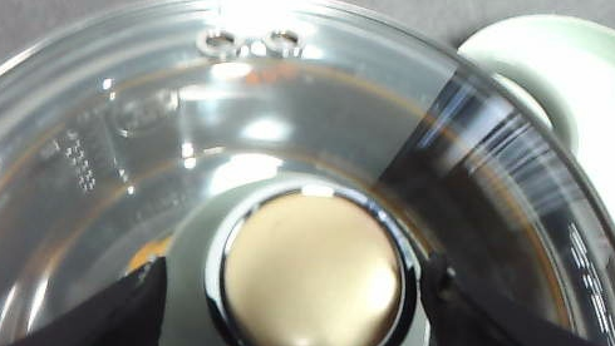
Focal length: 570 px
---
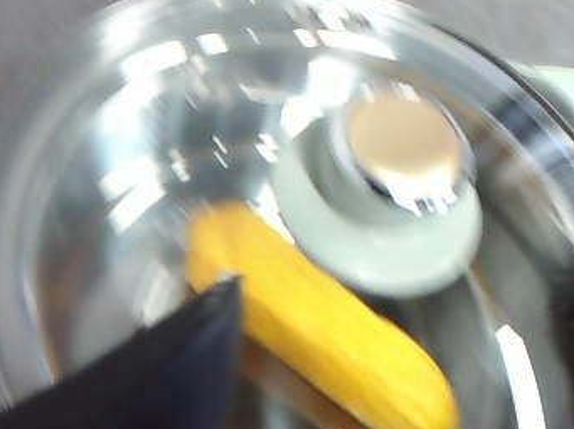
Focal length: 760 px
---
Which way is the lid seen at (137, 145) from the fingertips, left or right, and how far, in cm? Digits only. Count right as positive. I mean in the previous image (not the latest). -6.3
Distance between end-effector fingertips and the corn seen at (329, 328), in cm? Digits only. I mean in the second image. 9.9
